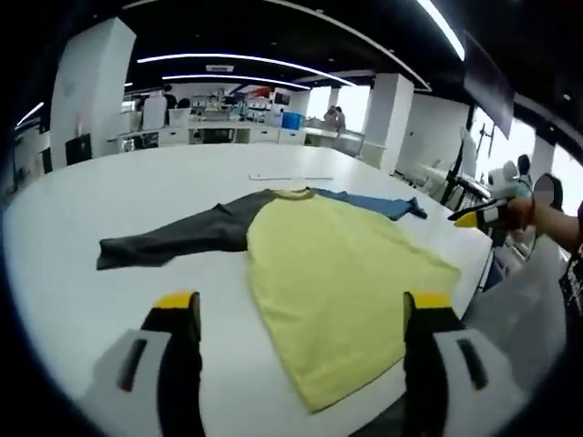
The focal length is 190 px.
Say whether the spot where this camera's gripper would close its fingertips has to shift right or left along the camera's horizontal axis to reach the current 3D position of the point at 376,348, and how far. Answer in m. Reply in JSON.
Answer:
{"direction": "right", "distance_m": 0.089}

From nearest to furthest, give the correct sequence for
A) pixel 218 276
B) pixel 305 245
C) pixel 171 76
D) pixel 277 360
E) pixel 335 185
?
pixel 277 360
pixel 218 276
pixel 305 245
pixel 335 185
pixel 171 76

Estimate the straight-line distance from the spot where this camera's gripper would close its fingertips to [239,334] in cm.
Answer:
10.6

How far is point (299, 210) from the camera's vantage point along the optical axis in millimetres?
414

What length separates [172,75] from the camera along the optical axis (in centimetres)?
399.5

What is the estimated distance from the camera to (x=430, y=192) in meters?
2.190

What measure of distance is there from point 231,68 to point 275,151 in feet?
20.621

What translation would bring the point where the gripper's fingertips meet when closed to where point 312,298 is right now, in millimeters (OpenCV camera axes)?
(19, 54, 100)

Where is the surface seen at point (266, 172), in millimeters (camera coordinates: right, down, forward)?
(-112, -139, 624)

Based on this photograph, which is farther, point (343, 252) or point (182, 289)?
point (343, 252)

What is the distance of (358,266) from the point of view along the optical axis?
289mm

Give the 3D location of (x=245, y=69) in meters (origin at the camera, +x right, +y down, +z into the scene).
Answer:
(-1.881, -4.981, 5.050)

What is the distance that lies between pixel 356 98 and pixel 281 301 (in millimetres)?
6422

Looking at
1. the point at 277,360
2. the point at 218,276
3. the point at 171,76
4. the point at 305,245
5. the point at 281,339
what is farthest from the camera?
the point at 171,76

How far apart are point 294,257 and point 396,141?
4993 millimetres

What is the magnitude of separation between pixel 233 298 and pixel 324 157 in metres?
0.940

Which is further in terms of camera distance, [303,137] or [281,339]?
[303,137]

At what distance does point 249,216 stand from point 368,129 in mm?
5011

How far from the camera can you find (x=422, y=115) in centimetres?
409.2

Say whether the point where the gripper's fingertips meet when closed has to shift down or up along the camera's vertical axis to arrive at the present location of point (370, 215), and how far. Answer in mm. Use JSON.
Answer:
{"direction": "up", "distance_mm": 48}

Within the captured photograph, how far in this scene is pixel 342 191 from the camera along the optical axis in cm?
55.9

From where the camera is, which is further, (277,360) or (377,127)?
(377,127)

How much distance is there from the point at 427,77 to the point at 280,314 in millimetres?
5410

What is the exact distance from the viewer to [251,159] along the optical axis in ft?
2.429

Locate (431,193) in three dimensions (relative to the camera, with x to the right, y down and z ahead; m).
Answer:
(1.787, -0.284, 2.173)

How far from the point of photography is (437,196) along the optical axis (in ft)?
6.783

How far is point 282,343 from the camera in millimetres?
165
